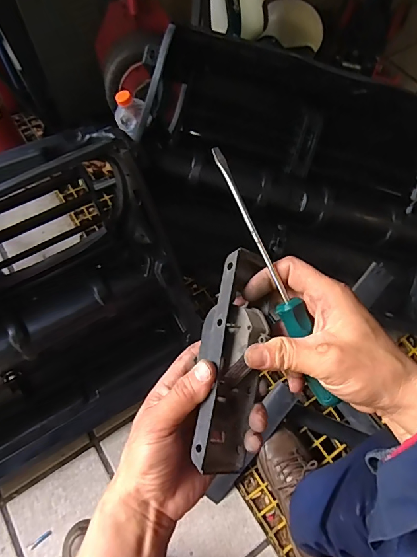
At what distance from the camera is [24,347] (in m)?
0.689

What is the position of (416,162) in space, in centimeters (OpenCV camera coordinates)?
(53.9, -29.8, 98.5)

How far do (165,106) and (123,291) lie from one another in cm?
52.2

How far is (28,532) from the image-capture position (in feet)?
2.504

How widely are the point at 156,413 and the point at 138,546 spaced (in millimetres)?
98

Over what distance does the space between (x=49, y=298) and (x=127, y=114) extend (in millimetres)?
549

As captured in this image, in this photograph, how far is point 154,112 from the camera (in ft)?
3.010

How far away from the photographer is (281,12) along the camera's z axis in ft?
3.961

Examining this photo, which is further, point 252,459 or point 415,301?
point 415,301

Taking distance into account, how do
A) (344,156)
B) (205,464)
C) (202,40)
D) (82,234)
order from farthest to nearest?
(82,234), (344,156), (202,40), (205,464)

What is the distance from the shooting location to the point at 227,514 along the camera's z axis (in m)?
0.777

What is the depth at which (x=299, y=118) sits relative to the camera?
3.067ft

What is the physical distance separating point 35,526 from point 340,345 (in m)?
0.806

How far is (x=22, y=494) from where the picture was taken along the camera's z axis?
79.6 cm

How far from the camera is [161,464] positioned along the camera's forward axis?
290 millimetres

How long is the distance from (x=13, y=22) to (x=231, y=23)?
564 millimetres

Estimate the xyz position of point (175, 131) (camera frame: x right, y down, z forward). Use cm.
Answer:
(-8.5, -38.3, 100.0)

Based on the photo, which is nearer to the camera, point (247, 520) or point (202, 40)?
point (247, 520)

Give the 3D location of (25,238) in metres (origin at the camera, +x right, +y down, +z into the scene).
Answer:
(-0.525, -0.113, 1.095)

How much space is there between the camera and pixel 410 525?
0.276 meters

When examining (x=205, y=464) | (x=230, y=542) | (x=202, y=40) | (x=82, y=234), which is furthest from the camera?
(x=82, y=234)

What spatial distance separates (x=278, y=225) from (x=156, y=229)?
1.260 ft

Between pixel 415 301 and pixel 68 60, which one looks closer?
pixel 415 301
